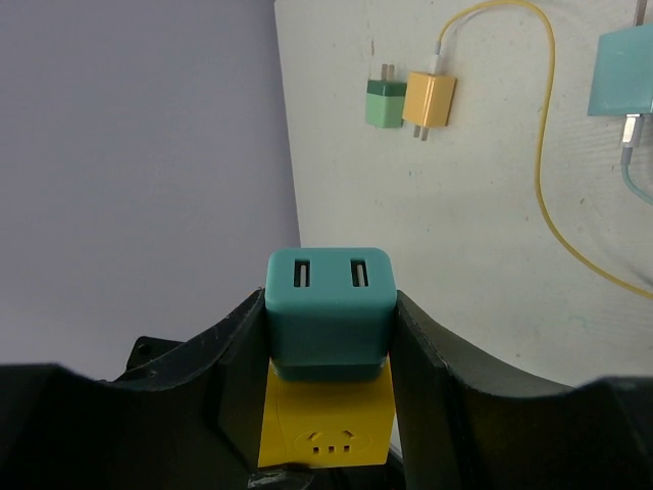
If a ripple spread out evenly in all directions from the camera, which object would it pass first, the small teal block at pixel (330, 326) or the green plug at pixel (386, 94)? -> The small teal block.
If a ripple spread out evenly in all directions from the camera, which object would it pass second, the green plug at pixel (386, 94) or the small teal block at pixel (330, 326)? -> The green plug.
